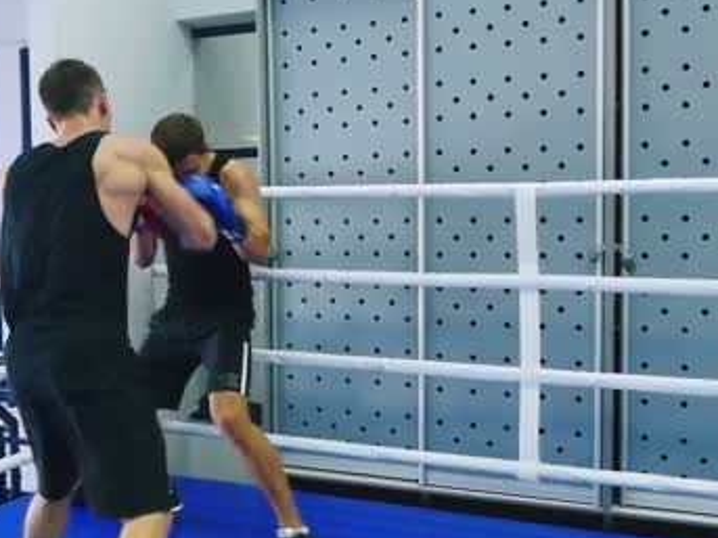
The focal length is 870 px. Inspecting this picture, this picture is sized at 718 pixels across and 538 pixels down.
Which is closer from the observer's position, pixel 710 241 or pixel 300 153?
pixel 710 241

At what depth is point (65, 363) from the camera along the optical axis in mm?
1707

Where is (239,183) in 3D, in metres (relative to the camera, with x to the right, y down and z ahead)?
(-0.33, -0.24, 2.39)

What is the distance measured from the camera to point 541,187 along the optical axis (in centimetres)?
222

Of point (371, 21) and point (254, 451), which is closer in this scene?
point (254, 451)

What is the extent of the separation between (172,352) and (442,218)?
0.97 meters

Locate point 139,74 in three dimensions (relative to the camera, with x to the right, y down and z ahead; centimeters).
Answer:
(-83, -73, 322)

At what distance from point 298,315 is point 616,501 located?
3.95ft

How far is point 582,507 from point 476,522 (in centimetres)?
33

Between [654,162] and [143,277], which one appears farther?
[143,277]

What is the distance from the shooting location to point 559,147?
2.69 metres

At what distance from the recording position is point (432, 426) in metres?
2.92

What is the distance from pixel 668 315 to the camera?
2.62m

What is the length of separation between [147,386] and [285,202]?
88 cm

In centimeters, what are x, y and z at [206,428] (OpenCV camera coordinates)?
(-48, 50, 271)

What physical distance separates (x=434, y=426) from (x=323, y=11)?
1456 mm

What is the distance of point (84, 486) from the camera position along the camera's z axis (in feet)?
5.75

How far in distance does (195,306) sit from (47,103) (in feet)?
2.69

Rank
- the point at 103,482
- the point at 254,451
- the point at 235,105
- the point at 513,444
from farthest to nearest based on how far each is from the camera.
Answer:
the point at 235,105 → the point at 513,444 → the point at 254,451 → the point at 103,482

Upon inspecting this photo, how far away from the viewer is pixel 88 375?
1.71 metres

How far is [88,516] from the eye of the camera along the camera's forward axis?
9.10 feet

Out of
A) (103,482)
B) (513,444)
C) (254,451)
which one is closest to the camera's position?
(103,482)

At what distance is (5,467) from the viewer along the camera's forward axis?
2667 millimetres
